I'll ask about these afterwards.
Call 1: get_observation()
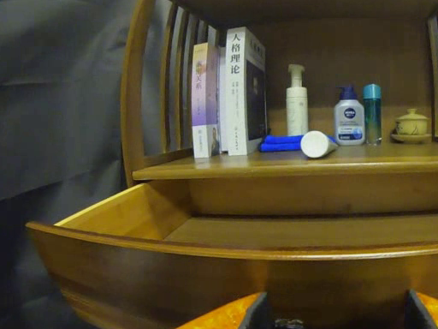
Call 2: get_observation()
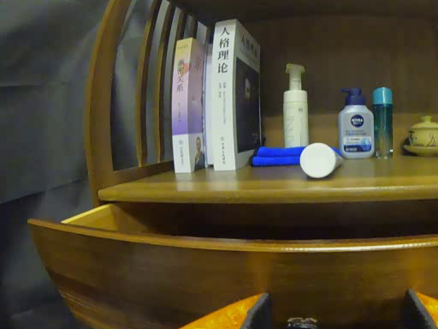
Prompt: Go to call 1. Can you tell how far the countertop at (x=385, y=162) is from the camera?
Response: Approx. 27.5 cm.

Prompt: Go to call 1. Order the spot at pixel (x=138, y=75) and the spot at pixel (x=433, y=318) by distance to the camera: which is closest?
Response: The spot at pixel (x=433, y=318).

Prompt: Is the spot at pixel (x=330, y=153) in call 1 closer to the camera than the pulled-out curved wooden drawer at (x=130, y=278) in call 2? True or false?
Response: False.

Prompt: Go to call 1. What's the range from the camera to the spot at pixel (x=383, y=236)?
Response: Approx. 31.4 cm.

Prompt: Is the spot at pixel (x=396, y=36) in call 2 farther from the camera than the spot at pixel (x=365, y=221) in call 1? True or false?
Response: True.

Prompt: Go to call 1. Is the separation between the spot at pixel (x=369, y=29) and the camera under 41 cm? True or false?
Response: False.

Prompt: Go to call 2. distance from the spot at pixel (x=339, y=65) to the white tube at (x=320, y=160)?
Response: Approx. 37.7 cm.

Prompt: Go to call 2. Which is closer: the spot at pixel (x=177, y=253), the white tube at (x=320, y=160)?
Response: The spot at pixel (x=177, y=253).

